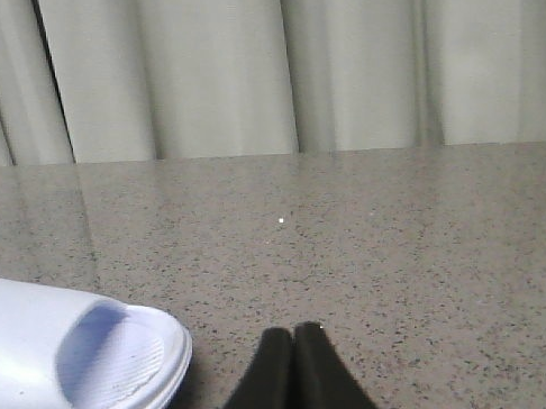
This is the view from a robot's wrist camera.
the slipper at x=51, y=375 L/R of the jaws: Left.
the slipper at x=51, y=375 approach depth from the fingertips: 0.080m.
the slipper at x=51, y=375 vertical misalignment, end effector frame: Down by 0.060m.
